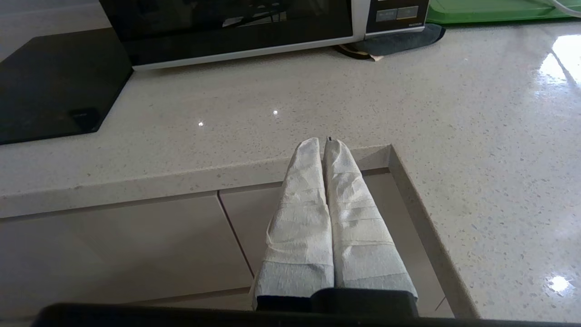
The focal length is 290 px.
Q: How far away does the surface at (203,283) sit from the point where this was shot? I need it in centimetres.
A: About 49.8 centimetres from the camera.
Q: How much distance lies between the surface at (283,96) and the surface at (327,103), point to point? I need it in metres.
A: The distance is about 0.071 metres.
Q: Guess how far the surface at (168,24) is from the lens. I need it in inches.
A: Estimated at 17.0 inches.
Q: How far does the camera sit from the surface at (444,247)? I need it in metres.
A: It's roughly 0.242 metres from the lens.
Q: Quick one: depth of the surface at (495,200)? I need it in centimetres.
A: 26.9 centimetres from the camera.
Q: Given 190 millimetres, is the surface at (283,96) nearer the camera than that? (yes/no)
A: no
